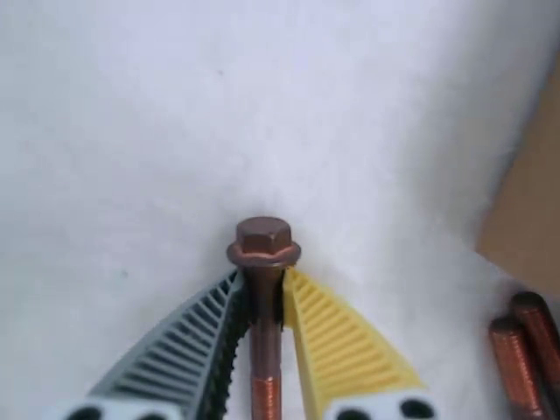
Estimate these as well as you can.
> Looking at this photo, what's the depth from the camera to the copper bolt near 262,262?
11.0 centimeters.
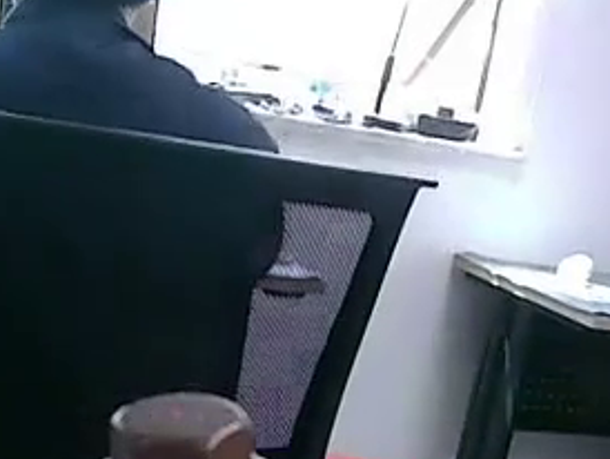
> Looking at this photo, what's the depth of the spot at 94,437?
78.6 centimeters.
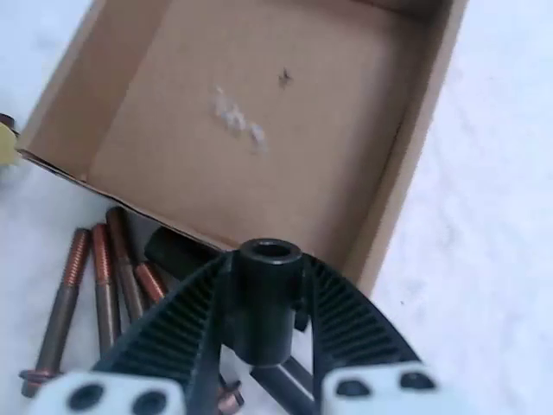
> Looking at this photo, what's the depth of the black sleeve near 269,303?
12.1 centimeters.
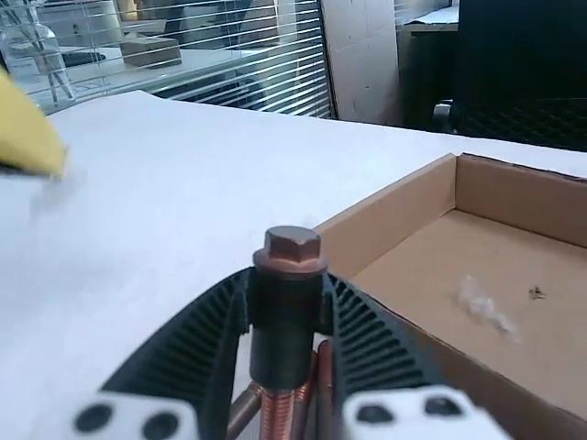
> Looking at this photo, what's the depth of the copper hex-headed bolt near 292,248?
11.9 centimeters.
